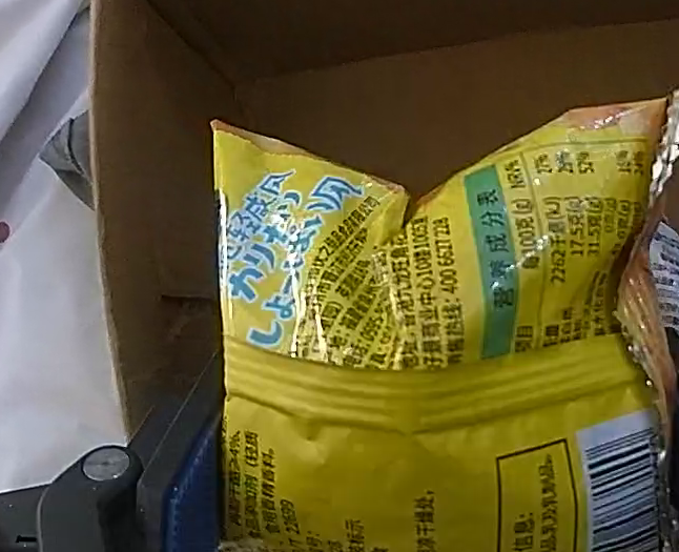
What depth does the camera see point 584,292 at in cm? 8.5 cm
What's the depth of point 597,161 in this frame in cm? 8.6 cm
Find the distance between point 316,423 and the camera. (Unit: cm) 8.4 cm
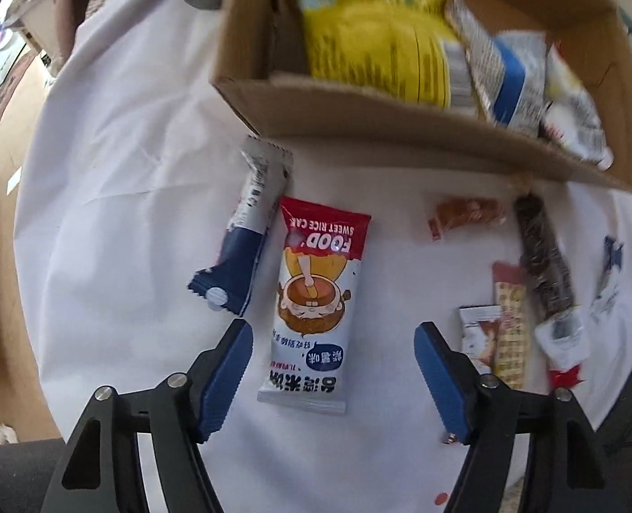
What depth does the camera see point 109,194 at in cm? 12.9 cm
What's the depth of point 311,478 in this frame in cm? 11.5 cm
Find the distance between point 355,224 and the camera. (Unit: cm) 13.0 cm
